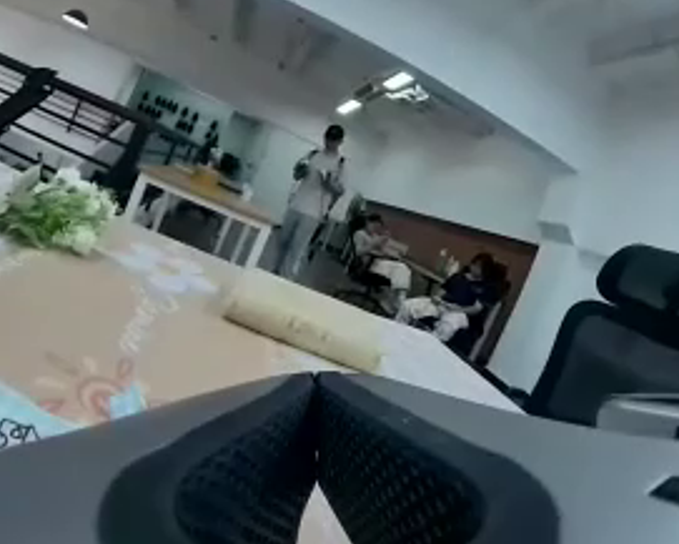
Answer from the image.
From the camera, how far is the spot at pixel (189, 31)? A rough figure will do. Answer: 4.1 m
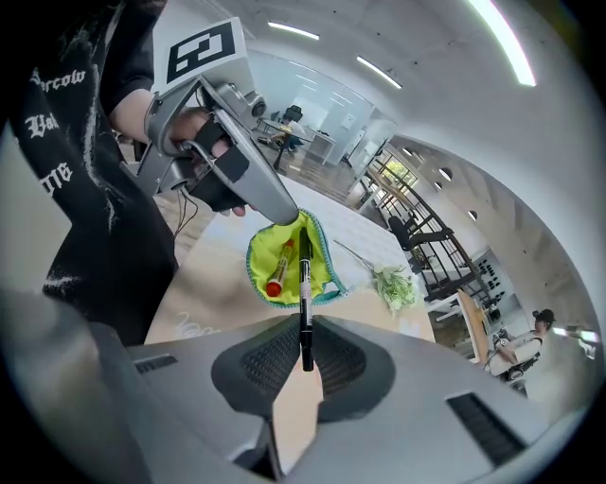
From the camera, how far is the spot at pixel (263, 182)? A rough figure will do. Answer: 0.1 m
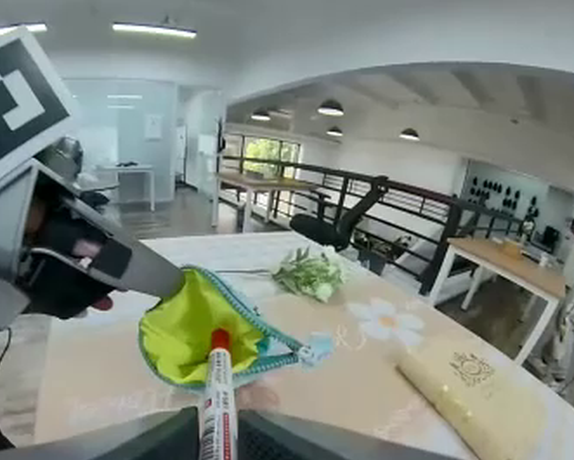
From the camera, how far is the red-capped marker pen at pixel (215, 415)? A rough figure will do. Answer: 0.1 m
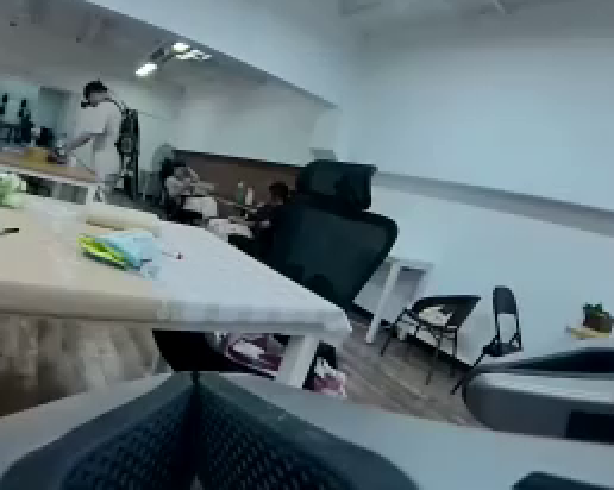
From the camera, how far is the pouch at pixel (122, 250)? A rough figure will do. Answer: 0.6 m
